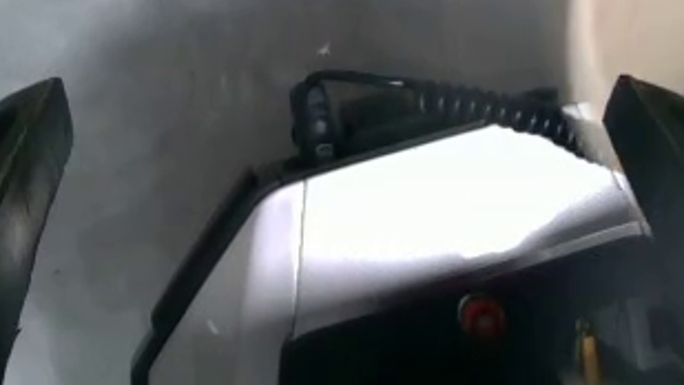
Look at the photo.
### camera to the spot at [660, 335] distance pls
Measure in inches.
approx. 19.3 inches

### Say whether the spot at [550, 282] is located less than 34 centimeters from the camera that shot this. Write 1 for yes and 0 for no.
0

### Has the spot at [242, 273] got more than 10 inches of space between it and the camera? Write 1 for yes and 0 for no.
1

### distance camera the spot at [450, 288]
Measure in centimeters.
approx. 47.3 centimeters

